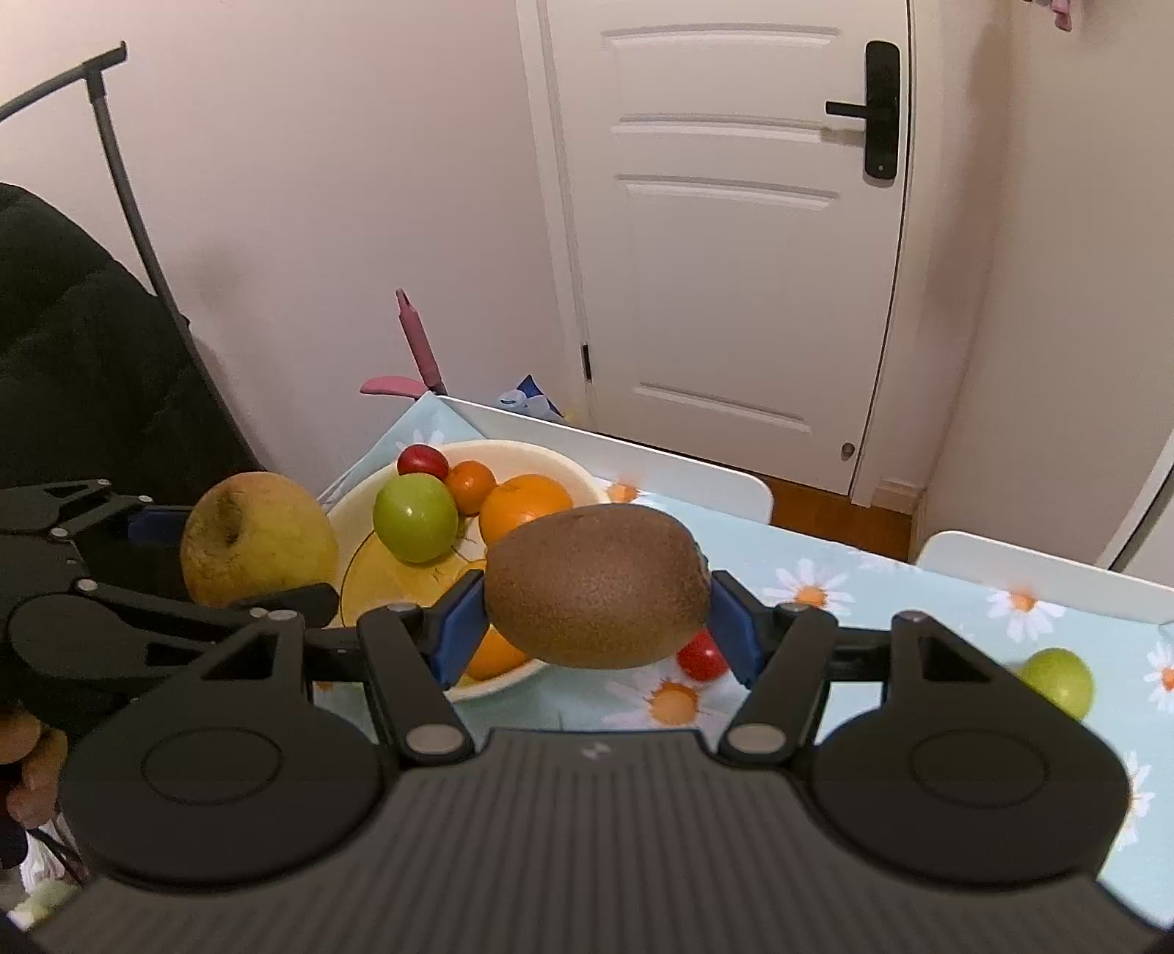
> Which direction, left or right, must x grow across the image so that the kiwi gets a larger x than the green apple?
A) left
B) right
B) right
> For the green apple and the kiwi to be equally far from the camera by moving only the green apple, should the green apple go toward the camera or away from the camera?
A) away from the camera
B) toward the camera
B) toward the camera
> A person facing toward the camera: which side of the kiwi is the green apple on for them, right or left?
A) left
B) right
B) right
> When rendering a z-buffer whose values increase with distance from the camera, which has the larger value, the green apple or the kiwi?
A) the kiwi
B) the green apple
B) the green apple
